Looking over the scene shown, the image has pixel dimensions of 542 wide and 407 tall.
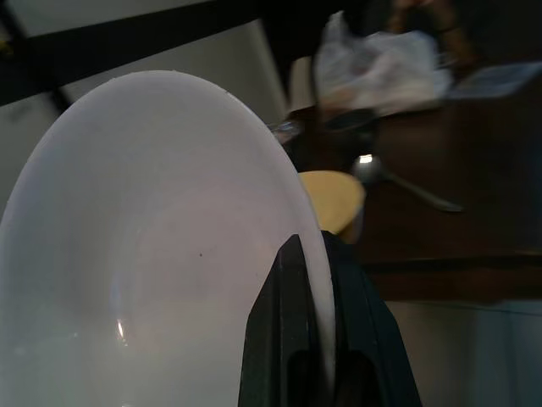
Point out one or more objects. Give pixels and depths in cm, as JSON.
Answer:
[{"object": "spoon", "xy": [367, 170], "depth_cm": 45.2}]

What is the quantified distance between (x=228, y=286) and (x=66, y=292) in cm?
7.5

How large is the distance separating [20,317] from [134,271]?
46 mm

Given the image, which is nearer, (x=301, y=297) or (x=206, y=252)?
(x=301, y=297)

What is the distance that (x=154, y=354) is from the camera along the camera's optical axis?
0.455 ft

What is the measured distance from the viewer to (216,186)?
0.123 meters

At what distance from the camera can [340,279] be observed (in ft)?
0.252

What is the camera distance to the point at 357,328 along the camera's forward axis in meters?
0.067

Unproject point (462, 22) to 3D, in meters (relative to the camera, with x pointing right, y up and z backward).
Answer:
(0.581, 0.533, -1.045)

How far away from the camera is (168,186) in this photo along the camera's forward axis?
0.134 meters

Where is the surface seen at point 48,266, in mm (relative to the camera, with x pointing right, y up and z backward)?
(-92, -28, -142)

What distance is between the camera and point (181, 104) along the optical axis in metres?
0.108

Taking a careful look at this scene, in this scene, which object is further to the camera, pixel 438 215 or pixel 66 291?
pixel 438 215

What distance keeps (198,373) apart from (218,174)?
74mm

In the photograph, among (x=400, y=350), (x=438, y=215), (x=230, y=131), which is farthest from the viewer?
(x=438, y=215)

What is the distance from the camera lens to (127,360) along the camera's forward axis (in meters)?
0.141

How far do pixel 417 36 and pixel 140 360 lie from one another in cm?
69.8

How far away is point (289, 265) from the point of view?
0.079 meters
